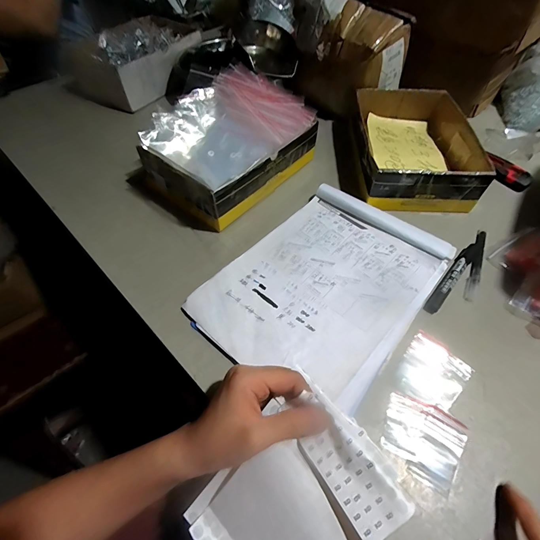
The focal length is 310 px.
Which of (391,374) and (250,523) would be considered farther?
(391,374)

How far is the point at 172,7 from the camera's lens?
1.071m

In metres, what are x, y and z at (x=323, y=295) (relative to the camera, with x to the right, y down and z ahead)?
(0.070, 0.033, 0.409)

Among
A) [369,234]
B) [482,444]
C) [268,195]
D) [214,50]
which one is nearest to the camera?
[482,444]

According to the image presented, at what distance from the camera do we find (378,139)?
576mm

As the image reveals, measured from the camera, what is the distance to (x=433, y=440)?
316 mm

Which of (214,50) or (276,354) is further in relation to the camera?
(214,50)

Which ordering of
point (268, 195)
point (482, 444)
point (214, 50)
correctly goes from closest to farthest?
point (482, 444), point (268, 195), point (214, 50)

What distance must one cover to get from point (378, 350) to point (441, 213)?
0.904ft

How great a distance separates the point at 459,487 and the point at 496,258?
30.1cm

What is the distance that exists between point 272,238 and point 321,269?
85mm

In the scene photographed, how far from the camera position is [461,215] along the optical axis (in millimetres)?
497

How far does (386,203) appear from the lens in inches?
19.53

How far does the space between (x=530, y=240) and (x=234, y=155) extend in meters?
0.462

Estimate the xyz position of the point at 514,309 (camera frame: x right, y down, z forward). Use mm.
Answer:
(310, 50, 395)

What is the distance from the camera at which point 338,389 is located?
335mm

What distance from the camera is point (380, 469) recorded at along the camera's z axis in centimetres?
25.8

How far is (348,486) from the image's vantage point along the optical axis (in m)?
0.267

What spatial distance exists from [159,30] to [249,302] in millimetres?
649

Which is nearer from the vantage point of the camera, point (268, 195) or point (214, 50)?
point (268, 195)

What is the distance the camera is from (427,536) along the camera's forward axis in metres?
0.273

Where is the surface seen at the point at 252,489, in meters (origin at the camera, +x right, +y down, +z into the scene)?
(-0.016, 0.203, 0.288)

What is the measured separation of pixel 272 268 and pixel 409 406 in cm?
22.8
